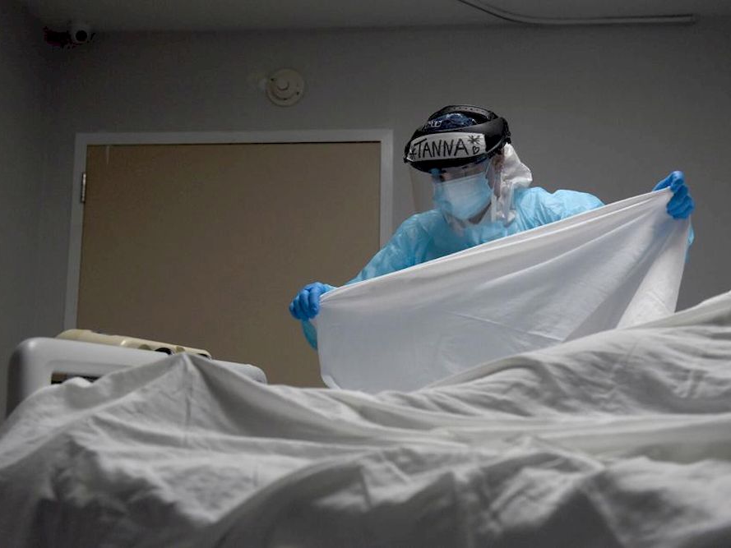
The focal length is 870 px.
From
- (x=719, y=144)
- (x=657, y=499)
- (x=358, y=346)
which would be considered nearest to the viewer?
(x=657, y=499)

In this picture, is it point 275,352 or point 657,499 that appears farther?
point 275,352

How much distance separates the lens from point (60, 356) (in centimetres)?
100

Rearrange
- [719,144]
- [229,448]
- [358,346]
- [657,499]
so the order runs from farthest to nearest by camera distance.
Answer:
[719,144] → [358,346] → [229,448] → [657,499]

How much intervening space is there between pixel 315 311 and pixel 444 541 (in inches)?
50.7

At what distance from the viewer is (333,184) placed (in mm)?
3143

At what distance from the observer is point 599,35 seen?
312 centimetres

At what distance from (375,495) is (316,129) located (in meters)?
2.53

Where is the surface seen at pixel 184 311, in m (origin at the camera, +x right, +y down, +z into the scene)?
(-0.65, 0.14, 3.12)

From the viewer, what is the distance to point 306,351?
3057 millimetres

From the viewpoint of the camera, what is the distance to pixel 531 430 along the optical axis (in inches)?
32.7

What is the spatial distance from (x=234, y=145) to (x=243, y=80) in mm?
250

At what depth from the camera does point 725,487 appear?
708 mm

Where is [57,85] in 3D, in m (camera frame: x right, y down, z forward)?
(-1.17, -0.72, 3.32)

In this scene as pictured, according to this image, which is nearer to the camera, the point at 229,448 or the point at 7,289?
the point at 229,448

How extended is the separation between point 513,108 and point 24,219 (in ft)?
5.93

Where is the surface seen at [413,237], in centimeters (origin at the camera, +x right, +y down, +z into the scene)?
(13, -10, 237)

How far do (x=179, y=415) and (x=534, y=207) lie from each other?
1591 millimetres

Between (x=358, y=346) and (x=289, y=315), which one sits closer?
(x=358, y=346)

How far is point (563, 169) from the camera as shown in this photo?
308 cm

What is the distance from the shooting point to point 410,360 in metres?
1.88

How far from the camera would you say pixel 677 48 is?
3.09 meters

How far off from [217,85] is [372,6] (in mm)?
652
